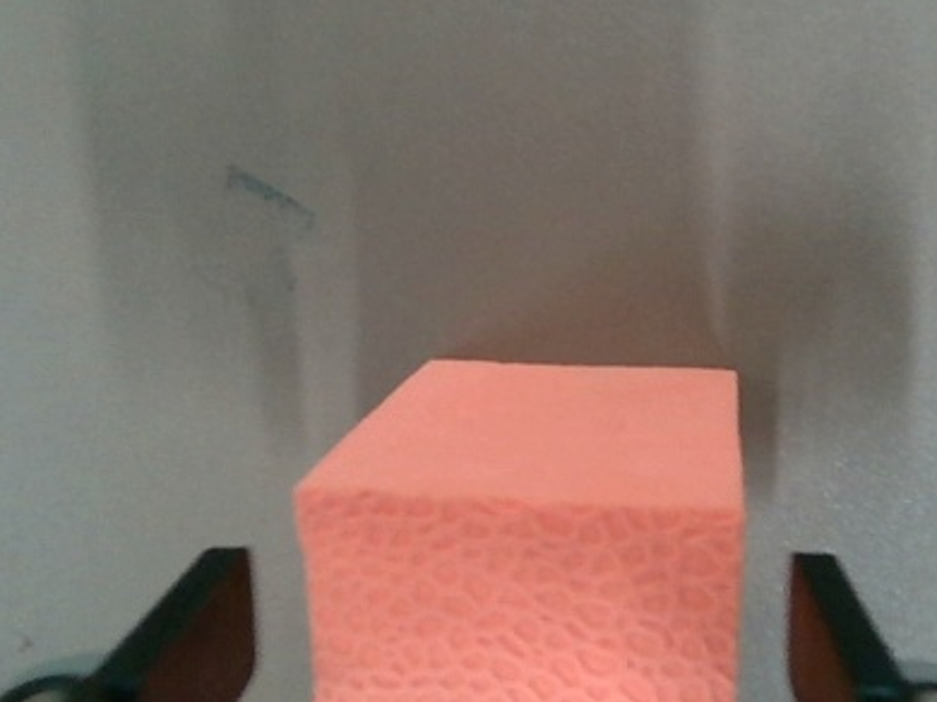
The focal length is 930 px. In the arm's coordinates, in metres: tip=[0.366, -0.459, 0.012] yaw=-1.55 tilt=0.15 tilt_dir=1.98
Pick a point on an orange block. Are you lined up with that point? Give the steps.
Orange block: pixel (524, 607)
Going straight down, the gripper lands at: (521, 607)
Offset right in the picture ≈ 0.009 m
Offset up in the picture ≈ 0.024 m
Picture right, in the arm's axes = (cos(yaw), sin(yaw)) = (cos(-1.55), sin(-1.55)) = (0.021, -1.000)
Picture up, in the arm's axes = (-sin(yaw), cos(yaw)) = (1.000, 0.021)
Move = offset right × picture right + offset up × picture up = 0.009 × (0.021, -1.000) + 0.024 × (1.000, 0.021) = (0.024, -0.008) m
New position = tip + move = (0.366, -0.459) + (0.024, -0.008) = (0.390, -0.467) m
Length of the move = √(0.024² + (-0.008)²) = 0.025 m
Lined up (within 0.02 m)? 0.025 ≥ 0.02, so no
